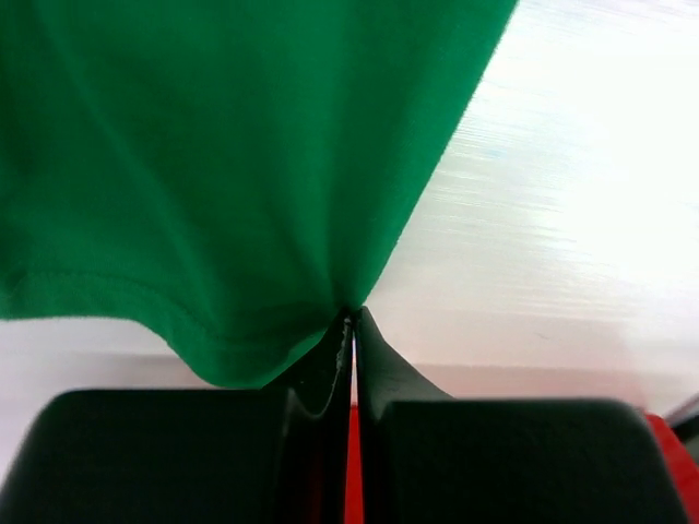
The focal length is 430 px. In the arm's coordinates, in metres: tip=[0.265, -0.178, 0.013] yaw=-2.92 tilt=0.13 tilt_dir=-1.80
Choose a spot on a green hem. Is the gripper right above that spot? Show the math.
Green hem: at (209, 338)
Going straight down, the gripper lands at: (349, 302)
Offset right in the image: about -0.051 m
Offset up in the image: about -0.008 m
Image right, in the arm's axes = (cos(yaw), sin(yaw)) = (cos(-2.92), sin(-2.92)) = (-0.976, -0.220)
Image up, in the arm's axes = (-sin(yaw), cos(yaw)) = (0.220, -0.976)
Move = offset right * image right + offset up * image up = -0.051 * (-0.976, -0.220) + (-0.008) * (0.220, -0.976) = (0.048, 0.019) m
Goal = tip + move = (0.265, -0.178) + (0.048, 0.019) = (0.313, -0.159) m
Distance to move = sqrt(0.048^2 + 0.019^2) = 0.052 m
Lined up (within 0.02 m)? 0.052 >= 0.02, so no
